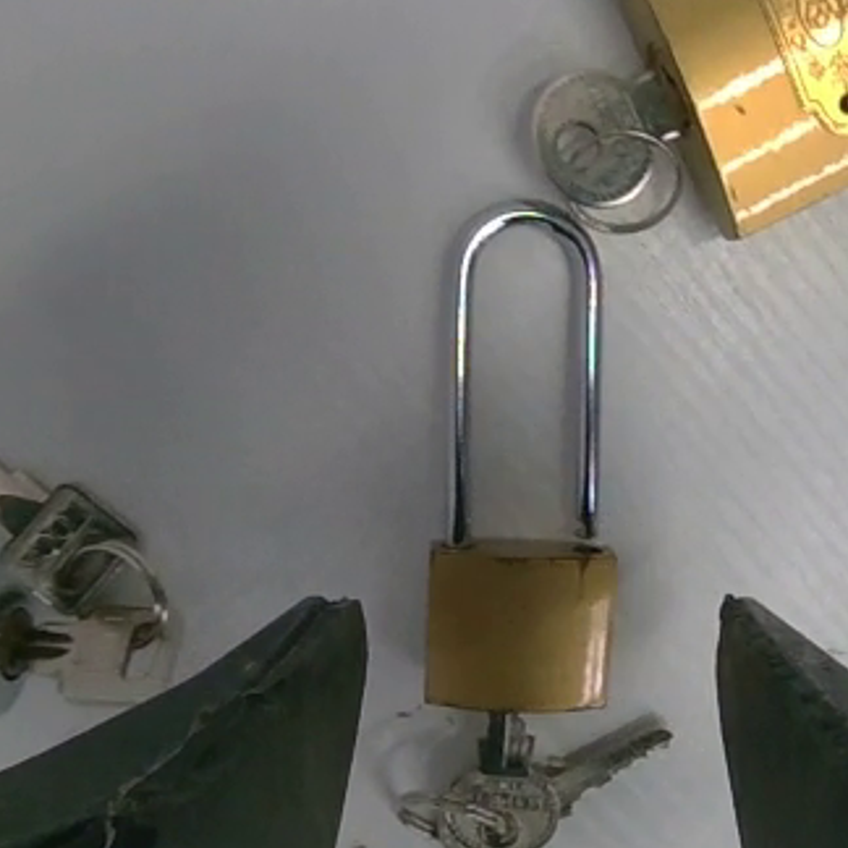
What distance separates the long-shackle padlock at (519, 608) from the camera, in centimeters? About 16.0 cm
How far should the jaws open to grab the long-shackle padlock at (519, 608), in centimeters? About 2.4 cm
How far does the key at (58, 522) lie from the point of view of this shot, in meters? About 0.162 m
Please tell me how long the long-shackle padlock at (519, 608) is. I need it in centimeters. About 7.9 cm
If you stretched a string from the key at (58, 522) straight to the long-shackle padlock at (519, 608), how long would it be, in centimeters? About 7.5 cm
